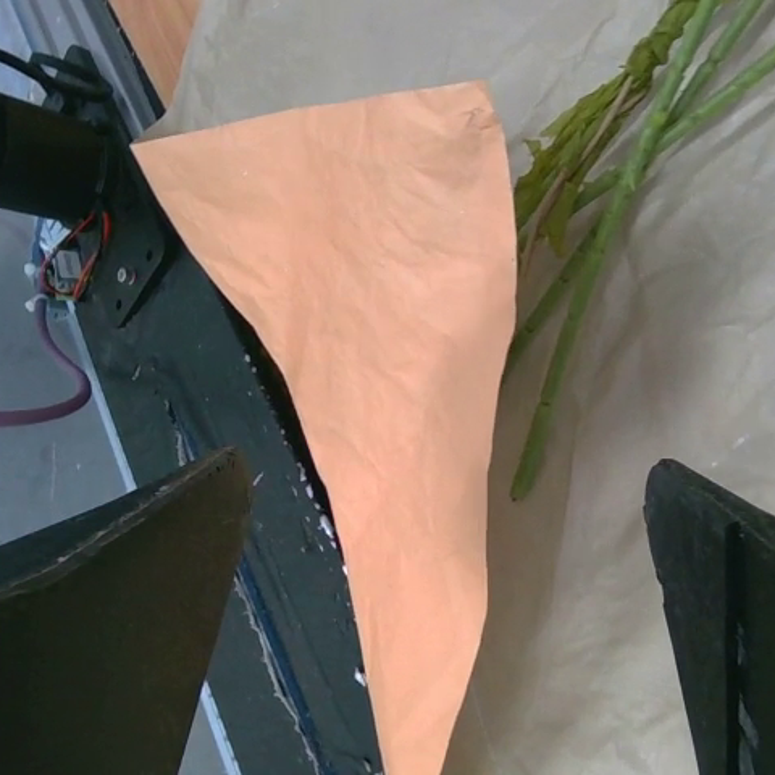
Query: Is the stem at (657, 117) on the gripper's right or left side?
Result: right
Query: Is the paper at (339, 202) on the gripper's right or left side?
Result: left
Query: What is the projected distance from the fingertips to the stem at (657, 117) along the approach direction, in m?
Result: 0.101 m
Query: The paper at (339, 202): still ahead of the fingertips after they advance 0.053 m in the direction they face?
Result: yes
